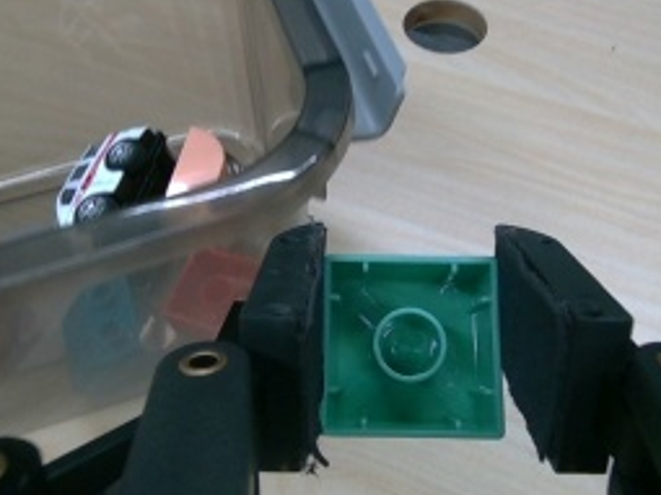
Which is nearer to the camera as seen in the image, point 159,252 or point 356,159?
point 159,252

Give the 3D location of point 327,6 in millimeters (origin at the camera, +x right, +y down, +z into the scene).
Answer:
(-1, -80, 184)

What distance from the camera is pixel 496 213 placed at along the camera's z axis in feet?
0.85

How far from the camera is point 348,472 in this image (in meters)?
0.21

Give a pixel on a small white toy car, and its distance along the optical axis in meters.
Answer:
(104, 177), 0.226 meters

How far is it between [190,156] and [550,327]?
19.5cm

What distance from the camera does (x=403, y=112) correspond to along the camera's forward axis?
29.5 centimetres

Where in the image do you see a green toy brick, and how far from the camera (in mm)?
(410, 351), 98 mm

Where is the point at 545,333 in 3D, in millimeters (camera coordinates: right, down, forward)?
(30, 12, 76)

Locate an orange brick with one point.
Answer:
[195, 161]

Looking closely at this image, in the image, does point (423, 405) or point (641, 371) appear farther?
point (423, 405)

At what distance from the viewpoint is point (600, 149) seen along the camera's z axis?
27.6cm

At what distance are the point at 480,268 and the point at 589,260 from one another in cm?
17.2

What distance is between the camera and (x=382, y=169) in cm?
27.7

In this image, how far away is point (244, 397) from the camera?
0.06 m

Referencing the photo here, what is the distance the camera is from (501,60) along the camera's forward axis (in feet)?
1.02

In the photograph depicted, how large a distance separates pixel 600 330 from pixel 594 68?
283 millimetres

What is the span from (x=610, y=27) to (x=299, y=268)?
0.32 m

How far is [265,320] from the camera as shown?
7.3 centimetres

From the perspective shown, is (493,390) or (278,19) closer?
(493,390)

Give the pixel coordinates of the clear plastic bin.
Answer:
(314, 128)
